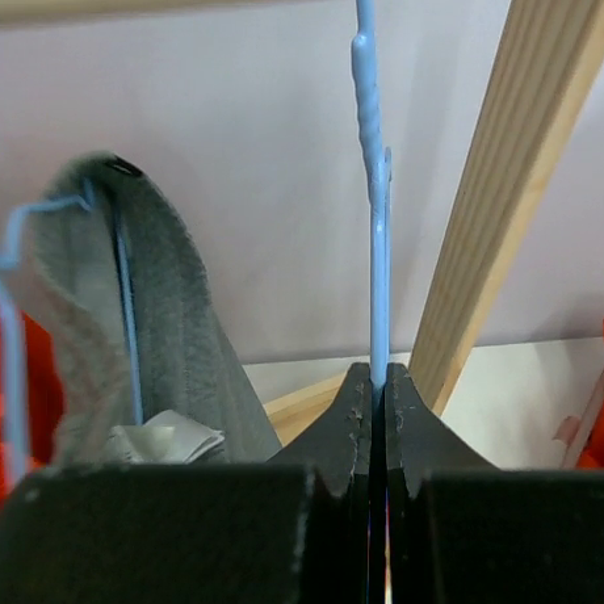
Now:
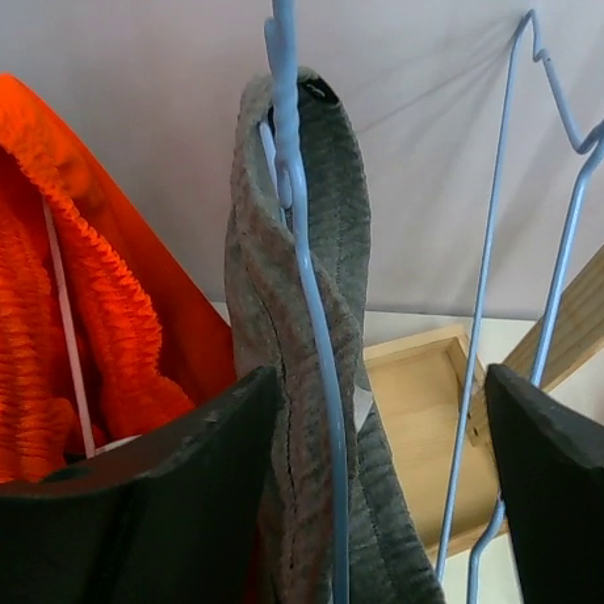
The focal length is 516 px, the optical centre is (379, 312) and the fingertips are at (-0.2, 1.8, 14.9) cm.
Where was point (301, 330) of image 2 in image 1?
[95, 376]
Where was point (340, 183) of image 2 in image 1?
[173, 244]
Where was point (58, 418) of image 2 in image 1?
out of view
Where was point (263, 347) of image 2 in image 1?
[81, 397]
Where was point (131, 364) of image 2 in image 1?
out of view
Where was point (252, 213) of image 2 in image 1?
[38, 281]
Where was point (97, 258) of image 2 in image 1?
out of view
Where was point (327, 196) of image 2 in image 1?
[165, 257]
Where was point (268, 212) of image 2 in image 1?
[47, 277]
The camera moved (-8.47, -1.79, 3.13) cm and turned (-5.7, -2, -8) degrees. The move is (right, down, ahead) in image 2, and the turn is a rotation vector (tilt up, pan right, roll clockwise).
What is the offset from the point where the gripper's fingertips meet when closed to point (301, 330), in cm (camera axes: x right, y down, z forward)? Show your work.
Same point in image 1: (95, 376)
Lens distortion: small
Without the rotation = (95, 376) rotated by (5.7, 2, 8) degrees = (117, 286)
Parallax in x = 117 − 301 = -184 px
Pixels from centre = 117 − 379 = -262 px
Depth = (focal length × move right − pixels from centre × move ahead) / parallax = (516 × (-8.47) − (-262) × 3.13) / (-184) = (-4370.52 − (-820.06)) / (-184) = -3550.46 / (-184) = 19.3 cm
Right of the camera = (x − centre x) × depth / focal length = (301 − 379) × 19.3 / 516 = -2.9 cm
Down from the camera = (y − centre y) × depth / focal length = (330 − 312) × 19.3 / 516 = 0.7 cm
From the fingertips = (right, down, depth) − fingertips = (-2.9, 0.7, 19.3) − (-0.2, 1.8, 14.9) = (-2.7, -1.1, 4.4) cm
If I closed now, would that point be between the fingertips? no
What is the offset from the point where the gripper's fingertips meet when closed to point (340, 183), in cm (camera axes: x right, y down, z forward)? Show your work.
Same point in image 1: (173, 244)
Lens distortion: small
Without the rotation = (173, 244) rotated by (5.7, 2, 8) degrees = (205, 165)
Parallax in x = 205 − 340 = -135 px
Pixels from centre = 205 − 379 = -174 px
Depth = (focal length × move right − pixels from centre × move ahead) / parallax = (516 × (-8.47) − (-174) × 3.13) / (-135) = (-4370.52 − (-544.62)) / (-135) = -3825.9 / (-135) = 28.3 cm
Right of the camera = (x − centre x) × depth / focal length = (340 − 379) × 28.3 / 516 = -2.1 cm
Down from the camera = (y − centre y) × depth / focal length = (183 − 312) × 28.3 / 516 = -7.1 cm
From the fingertips = (right, down, depth) − fingertips = (-2.1, -7.1, 28.3) − (-0.2, 1.8, 14.9) = (-1.9, -8.9, 13.4) cm
If I closed now, would that point be between the fingertips? no
